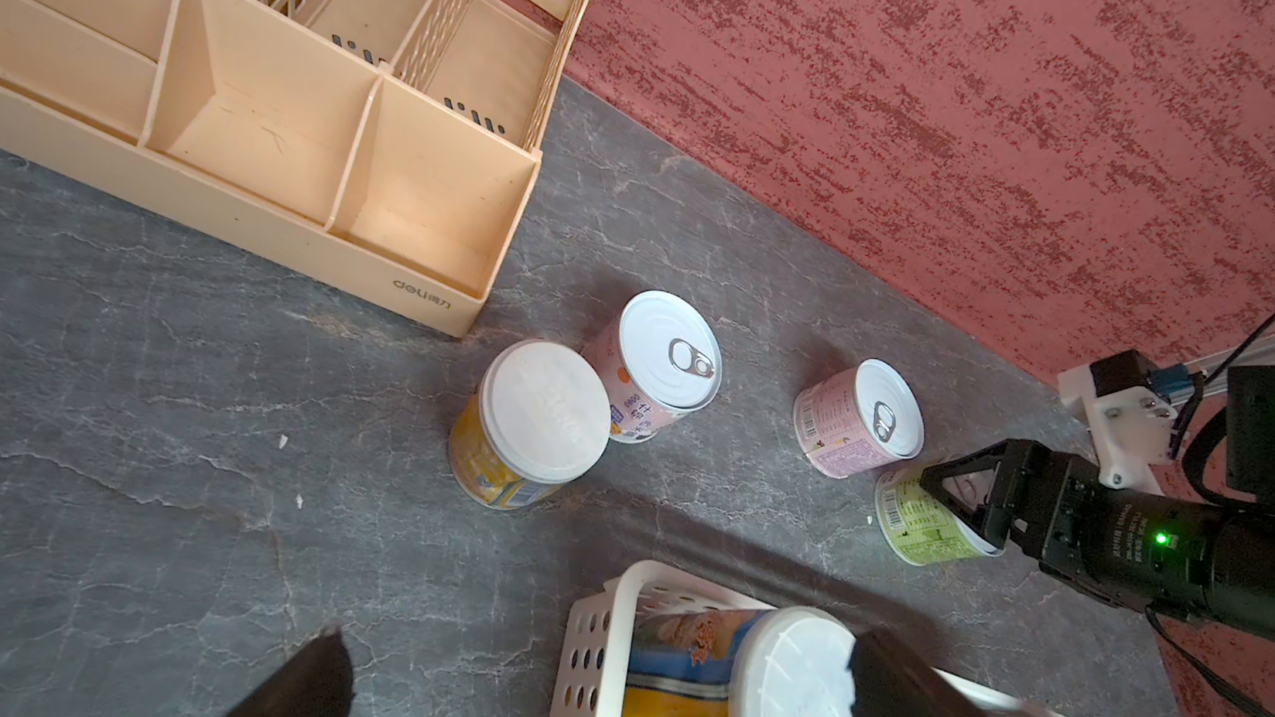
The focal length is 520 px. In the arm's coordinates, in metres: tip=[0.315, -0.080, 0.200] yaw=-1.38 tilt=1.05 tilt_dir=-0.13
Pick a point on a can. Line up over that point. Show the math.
Can: pixel (654, 355)
Where the gripper would land: (404, 662)
Gap right in the image ≈ 0.107 m
Gap up in the image ≈ 0.152 m
Image right, in the arm's axes = (cos(yaw), sin(yaw)) = (cos(-1.38), sin(-1.38)) = (0.190, -0.982)
Image up, in the arm's axes = (-sin(yaw), cos(yaw)) = (0.982, 0.190)
Move = gap right · image right + gap up · image up = 0.107 · (0.190, -0.982) + 0.152 · (0.982, 0.190) = (0.170, -0.076) m
New position = tip + move = (0.315, -0.080) + (0.170, -0.076) = (0.485, -0.156) m
Distance to move = √(0.170² + (-0.076)²) = 0.186 m
Lined up to begin with (within 0.02 m)? 0.186 ≥ 0.02, so no
